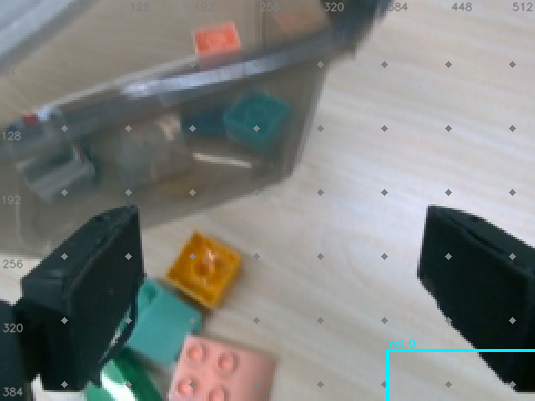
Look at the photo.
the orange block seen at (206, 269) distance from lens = 202 mm
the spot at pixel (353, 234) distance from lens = 225 mm
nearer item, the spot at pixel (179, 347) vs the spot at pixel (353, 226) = The spot at pixel (179, 347)
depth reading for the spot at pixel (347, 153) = 248 mm
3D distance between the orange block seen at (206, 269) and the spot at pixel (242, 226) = 40 mm
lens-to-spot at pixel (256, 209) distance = 234 mm
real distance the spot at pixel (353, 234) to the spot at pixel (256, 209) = 62 mm
